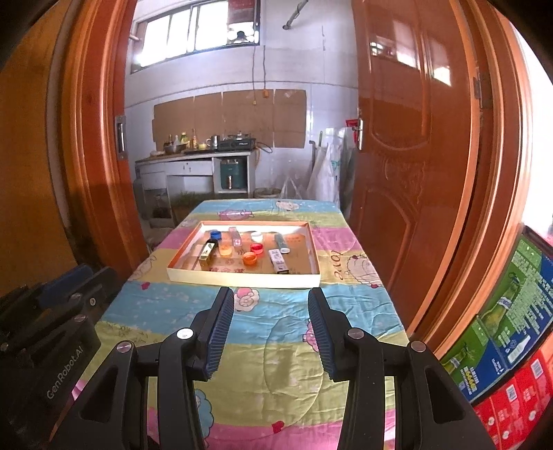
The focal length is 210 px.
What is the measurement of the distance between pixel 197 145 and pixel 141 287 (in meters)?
2.158

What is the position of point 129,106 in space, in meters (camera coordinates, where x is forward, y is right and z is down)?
(1.907, -1.849, -1.681)

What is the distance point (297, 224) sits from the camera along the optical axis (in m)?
0.567

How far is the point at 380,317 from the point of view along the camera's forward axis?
12.35 inches

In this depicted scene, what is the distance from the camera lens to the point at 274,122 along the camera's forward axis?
202.9cm

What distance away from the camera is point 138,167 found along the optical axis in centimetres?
180.6

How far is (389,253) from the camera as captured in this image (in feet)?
2.616

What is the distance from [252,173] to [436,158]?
66.29 inches

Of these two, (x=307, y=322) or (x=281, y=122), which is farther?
(x=281, y=122)

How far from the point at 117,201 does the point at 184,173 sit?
1.630m

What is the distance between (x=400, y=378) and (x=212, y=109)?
2504 millimetres

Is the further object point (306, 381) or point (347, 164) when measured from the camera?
point (347, 164)

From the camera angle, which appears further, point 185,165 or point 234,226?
point 185,165

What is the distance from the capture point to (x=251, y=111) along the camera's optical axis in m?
1.984

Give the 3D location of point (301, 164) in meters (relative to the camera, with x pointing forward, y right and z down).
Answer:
(2.214, 0.311, -0.789)

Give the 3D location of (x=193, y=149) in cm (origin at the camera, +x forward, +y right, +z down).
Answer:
(181.8, -76.2, -83.2)

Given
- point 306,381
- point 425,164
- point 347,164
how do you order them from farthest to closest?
point 347,164
point 425,164
point 306,381

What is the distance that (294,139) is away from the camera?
6.911ft

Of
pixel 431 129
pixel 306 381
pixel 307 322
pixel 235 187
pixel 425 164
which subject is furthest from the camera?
pixel 235 187

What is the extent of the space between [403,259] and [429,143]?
0.426 meters

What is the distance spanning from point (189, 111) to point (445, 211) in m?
2.482

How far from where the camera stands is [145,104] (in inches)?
75.18

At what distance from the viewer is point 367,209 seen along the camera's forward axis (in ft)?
3.386
